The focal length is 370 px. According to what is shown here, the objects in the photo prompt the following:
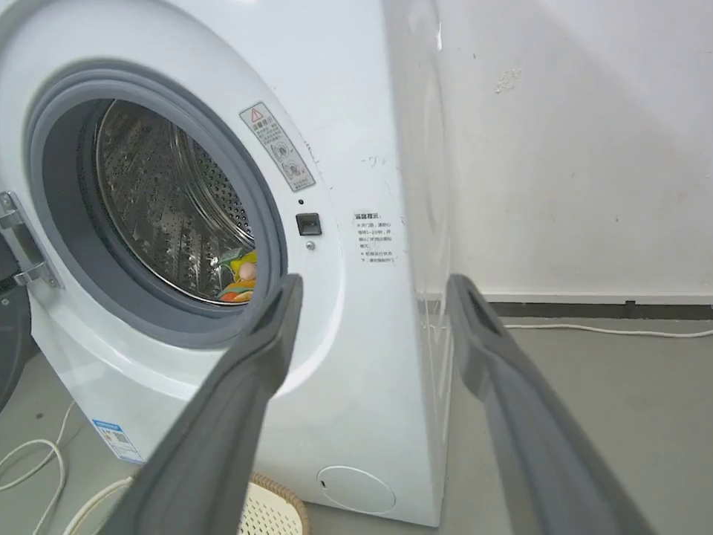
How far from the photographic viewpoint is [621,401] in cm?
64.9

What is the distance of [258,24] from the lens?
256 mm

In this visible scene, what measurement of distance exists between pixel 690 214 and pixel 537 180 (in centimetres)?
30.6

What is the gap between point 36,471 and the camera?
0.74 m

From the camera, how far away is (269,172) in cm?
33.2

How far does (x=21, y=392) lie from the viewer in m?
0.99

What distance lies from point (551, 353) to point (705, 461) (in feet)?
1.00

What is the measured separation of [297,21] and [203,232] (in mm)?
493

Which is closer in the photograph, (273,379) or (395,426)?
(273,379)

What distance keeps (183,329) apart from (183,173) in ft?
0.98

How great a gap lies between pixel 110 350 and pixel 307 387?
1.077 ft

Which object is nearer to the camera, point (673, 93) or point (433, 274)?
point (433, 274)

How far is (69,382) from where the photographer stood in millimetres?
603

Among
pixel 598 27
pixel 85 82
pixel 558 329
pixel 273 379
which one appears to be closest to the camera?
pixel 273 379

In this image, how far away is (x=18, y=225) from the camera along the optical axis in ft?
1.52

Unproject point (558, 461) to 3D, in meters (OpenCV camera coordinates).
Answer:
(0.035, 0.034, 0.062)

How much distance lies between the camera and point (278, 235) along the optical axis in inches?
14.35

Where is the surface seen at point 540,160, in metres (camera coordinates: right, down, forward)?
(0.372, -0.217, 0.724)

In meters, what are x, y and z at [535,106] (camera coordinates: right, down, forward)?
(0.344, -0.309, 0.681)

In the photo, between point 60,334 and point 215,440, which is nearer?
point 215,440

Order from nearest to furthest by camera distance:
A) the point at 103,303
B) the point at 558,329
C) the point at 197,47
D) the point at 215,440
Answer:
the point at 215,440
the point at 197,47
the point at 103,303
the point at 558,329

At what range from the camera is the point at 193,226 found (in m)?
0.66

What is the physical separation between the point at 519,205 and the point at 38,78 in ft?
2.61
